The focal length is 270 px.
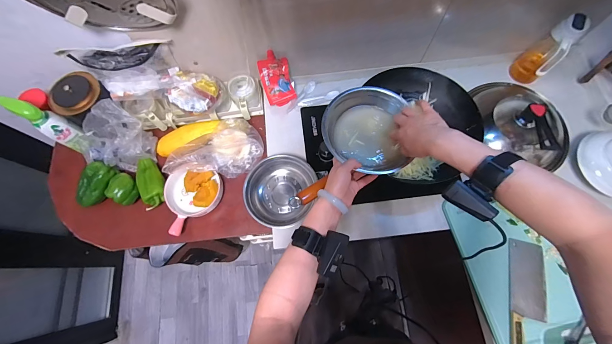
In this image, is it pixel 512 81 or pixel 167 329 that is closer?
pixel 512 81

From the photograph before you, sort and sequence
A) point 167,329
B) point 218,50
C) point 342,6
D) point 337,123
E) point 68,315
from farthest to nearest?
point 167,329
point 68,315
point 342,6
point 218,50
point 337,123

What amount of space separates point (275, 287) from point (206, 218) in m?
0.405

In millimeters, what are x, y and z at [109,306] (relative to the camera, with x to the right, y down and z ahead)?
(-913, 628, 1252)

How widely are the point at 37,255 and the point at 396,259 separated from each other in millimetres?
1525

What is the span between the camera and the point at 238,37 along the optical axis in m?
0.677

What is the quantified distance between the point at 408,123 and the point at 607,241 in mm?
300

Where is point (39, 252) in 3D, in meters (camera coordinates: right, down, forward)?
(-1.037, 0.313, 1.047)

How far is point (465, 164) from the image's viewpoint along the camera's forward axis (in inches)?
15.61

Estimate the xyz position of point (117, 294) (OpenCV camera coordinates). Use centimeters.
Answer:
(-90.2, 58.7, 128.7)

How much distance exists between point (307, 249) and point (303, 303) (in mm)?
79

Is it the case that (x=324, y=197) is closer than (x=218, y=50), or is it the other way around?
(x=324, y=197)

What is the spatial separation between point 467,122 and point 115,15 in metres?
0.819

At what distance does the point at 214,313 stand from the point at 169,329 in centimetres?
21.4

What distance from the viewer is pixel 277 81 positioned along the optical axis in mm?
792

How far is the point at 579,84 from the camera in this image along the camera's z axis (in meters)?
0.827

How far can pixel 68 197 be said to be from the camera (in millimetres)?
729

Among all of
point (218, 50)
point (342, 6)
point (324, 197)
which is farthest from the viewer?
point (342, 6)

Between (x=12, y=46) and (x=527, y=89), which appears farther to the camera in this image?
(x=527, y=89)

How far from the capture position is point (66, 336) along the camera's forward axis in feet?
3.694

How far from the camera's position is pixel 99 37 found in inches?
25.27

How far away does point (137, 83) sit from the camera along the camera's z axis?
71.5 centimetres

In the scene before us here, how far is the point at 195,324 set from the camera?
4.259ft
